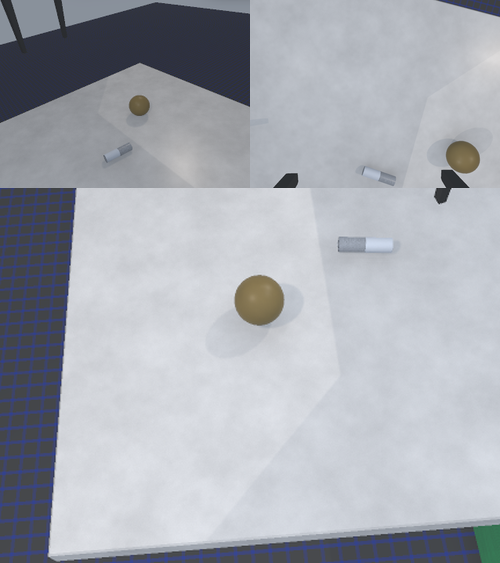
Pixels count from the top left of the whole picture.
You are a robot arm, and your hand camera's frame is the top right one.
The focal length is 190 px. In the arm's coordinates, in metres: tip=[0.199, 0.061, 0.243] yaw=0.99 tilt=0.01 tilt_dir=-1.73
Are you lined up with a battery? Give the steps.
Battery: at (378, 175)
Going straight down, the gripper lands at: (371, 102)
Error right in the picture ≈ 0.014 m
Error up in the picture ≈ -0.139 m
Picture right, in the arm's axes = (cos(yaw), sin(yaw)) = (cos(0.99), sin(0.99)) = (0.549, 0.836)
Picture up, in the arm's axes = (-sin(yaw), cos(yaw)) = (-0.836, 0.549)
Move = error right × picture right + error up × picture up = 0.014 × (0.549, 0.836) + (-0.139) × (-0.836, 0.549) = (0.124, -0.065) m
Goal = tip + move = (0.199, 0.061) + (0.124, -0.065) = (0.323, -0.004) m
Distance to move = √(0.124² + (-0.065)²) = 0.140 m
Lined up (within 0.02 m)? 0.140 ≥ 0.02, so no
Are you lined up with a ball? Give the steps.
Ball: at (462, 157)
Going straight down, the gripper lands at: (371, 102)
Error right in the picture ≈ 0.155 m
Error up in the picture ≈ -0.085 m
Picture right, in the arm's axes = (cos(yaw), sin(yaw)) = (cos(0.99), sin(0.99)) = (0.549, 0.836)
Picture up, in the arm's axes = (-sin(yaw), cos(yaw)) = (-0.836, 0.549)
Move = error right × picture right + error up × picture up = 0.155 × (0.549, 0.836) + (-0.085) × (-0.836, 0.549) = (0.156, 0.083) m
Goal = tip + move = (0.199, 0.061) + (0.156, 0.083) = (0.355, 0.144) m
Distance to move = √(0.156² + 0.083²) = 0.177 m
Lined up (within 0.02 m)? 0.177 ≥ 0.02, so no
